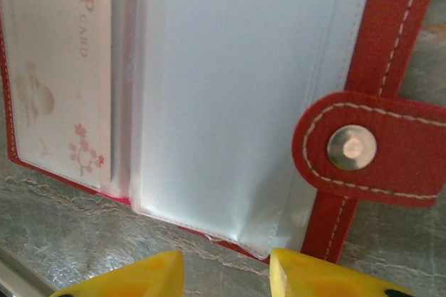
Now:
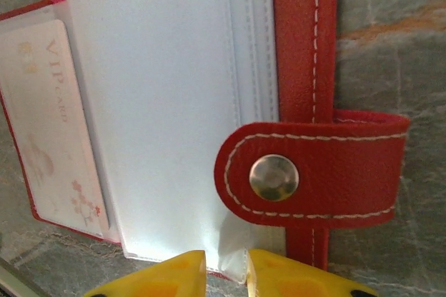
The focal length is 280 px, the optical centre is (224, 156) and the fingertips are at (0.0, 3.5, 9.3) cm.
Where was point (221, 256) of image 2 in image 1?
[245, 227]
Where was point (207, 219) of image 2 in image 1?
[242, 188]
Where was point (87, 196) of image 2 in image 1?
[91, 143]
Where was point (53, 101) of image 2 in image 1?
[74, 30]
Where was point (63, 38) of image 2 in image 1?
out of view
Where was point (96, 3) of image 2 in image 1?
out of view
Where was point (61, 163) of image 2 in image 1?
[66, 102]
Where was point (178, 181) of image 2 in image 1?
[221, 144]
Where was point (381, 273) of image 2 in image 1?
[390, 255]
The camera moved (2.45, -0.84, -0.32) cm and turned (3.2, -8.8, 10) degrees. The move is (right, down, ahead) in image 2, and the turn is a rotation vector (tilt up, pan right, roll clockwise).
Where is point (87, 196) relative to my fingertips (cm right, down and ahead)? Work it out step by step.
In image 1: (91, 143)
Lens distortion: small
Without the rotation = (91, 143) rotated by (-3.2, 8.8, -10) degrees = (141, 177)
Disparity in x = 141 − 87 = 54 px
Pixels from centre = 141 − 224 = -83 px
Depth = (focal length × move right − pixels from centre × move ahead) / disparity = (280 × 2.45 − (-83) × (-0.32)) / 54 = (686 − 26.56) / 54 = 659.44 / 54 = 12.2 cm
Right of the camera = (x − centre x) × depth / focal length = (87 − 224) × 12.2 / 280 = -6.0 cm
Down from the camera = (y − centre y) × depth / focal length = (196 − 156) × 12.2 / 280 = 1.7 cm
Offset = (right, down, depth) − fingertips = (-6.0, 1.7, 12.2) − (0.0, 3.5, 9.3) = (-6.0, -1.8, 2.9) cm
Between the fingers? no
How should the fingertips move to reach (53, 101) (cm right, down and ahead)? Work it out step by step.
In image 1: (74, 30)
Lens distortion: small
Without the rotation = (74, 30) rotated by (-3.2, 8.8, -10) degrees = (112, 78)
Disparity in x = 112 − 53 = 59 px
Pixels from centre = 112 − 224 = -112 px
Depth = (focal length × move right − pixels from centre × move ahead) / disparity = (280 × 2.45 − (-112) × (-0.32)) / 59 = (686 − 35.84) / 59 = 650.16 / 59 = 11.0 cm
Right of the camera = (x − centre x) × depth / focal length = (53 − 224) × 11.0 / 280 = -6.7 cm
Down from the camera = (y − centre y) × depth / focal length = (101 − 156) × 11.0 / 280 = -2.2 cm
Offset = (right, down, depth) − fingertips = (-6.7, -2.2, 11.0) − (0.0, 3.5, 9.3) = (-6.7, -5.7, 1.7) cm
Between the fingers? no
